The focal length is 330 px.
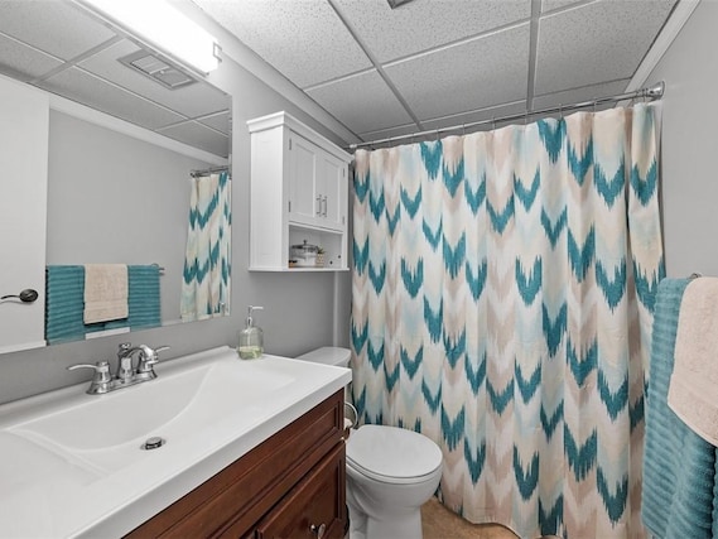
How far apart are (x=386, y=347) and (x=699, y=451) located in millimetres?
1357

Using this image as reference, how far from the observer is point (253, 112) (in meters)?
1.53

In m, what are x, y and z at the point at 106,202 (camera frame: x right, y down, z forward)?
(-0.74, -0.20, 0.97)

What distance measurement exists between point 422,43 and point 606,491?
2.13 m

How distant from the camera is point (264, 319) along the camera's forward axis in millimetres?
1610

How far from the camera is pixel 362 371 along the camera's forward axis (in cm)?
208

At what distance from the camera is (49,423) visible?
779 mm

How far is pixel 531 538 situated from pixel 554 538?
0.11 m

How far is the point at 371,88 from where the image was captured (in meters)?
1.78

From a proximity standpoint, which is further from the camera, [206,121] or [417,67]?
[417,67]

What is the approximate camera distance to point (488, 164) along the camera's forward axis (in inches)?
69.4

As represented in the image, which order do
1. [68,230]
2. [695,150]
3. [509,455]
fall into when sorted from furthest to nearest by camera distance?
1. [509,455]
2. [695,150]
3. [68,230]

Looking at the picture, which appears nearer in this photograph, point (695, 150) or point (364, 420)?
point (695, 150)

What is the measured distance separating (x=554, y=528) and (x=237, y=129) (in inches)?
94.2

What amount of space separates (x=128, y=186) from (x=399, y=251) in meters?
1.34

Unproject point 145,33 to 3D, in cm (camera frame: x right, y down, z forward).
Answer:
(-69, -76, 106)

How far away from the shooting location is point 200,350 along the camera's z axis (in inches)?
50.9

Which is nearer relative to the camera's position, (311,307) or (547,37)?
(547,37)

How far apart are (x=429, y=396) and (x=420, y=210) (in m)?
1.06

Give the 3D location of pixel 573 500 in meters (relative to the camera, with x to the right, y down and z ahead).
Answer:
(1.00, 1.08, 1.58)

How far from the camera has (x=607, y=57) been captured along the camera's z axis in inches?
60.1

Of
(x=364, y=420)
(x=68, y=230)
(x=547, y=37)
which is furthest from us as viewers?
(x=364, y=420)

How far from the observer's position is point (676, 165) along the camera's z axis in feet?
4.27
